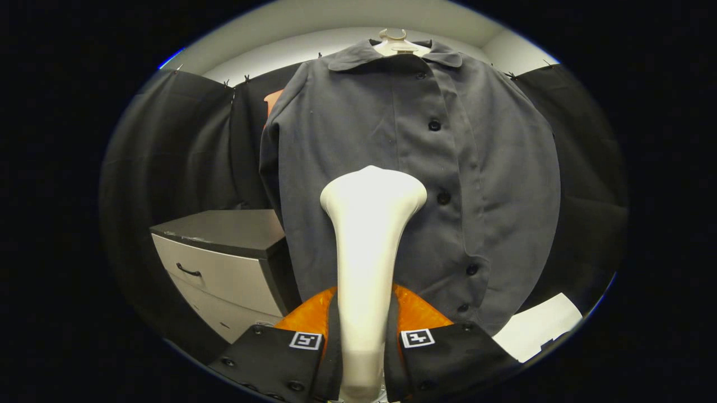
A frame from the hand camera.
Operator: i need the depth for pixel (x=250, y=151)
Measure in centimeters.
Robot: 94.3 cm
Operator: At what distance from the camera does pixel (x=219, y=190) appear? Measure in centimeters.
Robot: 87.1 cm
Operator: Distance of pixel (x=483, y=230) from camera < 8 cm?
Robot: no
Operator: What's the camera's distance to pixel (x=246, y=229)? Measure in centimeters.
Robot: 29.8 cm
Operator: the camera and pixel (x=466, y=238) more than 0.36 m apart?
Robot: no
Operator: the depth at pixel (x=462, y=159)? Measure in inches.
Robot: 7.5 in
